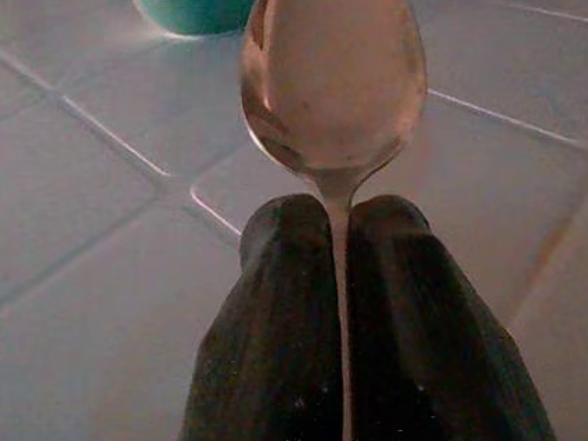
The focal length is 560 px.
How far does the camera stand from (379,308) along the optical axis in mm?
69

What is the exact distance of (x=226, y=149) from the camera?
20.2 centimetres

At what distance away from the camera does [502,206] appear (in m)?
0.160

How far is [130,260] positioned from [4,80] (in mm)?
179

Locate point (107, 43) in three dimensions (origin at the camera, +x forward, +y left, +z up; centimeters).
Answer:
(30.6, 10.4, 9.9)

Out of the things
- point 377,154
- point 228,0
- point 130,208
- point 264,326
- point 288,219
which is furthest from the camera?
point 228,0

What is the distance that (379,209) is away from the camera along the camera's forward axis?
3.83 inches

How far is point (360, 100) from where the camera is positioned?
118mm

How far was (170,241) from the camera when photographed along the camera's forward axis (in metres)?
0.165

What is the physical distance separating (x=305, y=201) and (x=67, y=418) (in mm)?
71

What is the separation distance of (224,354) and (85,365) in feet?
0.269

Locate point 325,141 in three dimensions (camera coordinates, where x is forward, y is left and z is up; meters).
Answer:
(0.117, -0.007, 0.017)

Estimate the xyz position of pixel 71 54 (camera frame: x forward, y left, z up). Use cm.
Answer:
(29.9, 12.1, 9.0)

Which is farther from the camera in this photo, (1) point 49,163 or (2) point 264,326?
(1) point 49,163

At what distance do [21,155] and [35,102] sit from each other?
0.049 m

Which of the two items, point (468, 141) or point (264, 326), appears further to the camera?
point (468, 141)

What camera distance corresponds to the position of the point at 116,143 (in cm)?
21.4

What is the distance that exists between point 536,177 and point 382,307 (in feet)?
0.397

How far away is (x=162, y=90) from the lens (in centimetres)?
24.8

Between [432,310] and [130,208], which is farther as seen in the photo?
[130,208]

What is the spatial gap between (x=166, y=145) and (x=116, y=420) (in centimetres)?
11.4

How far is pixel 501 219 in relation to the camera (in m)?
0.155

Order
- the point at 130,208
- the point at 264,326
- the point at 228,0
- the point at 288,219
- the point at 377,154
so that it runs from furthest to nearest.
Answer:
the point at 228,0, the point at 130,208, the point at 377,154, the point at 288,219, the point at 264,326
